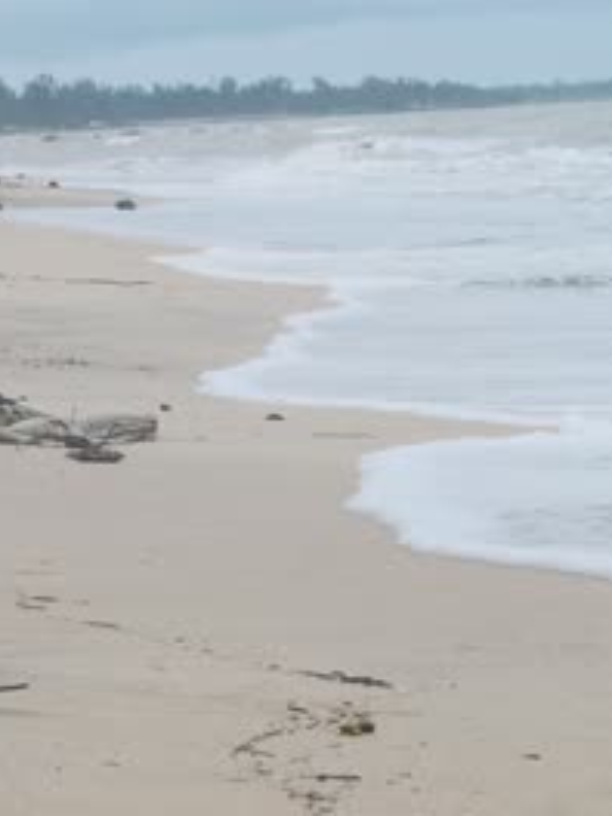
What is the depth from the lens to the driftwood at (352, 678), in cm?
710.5
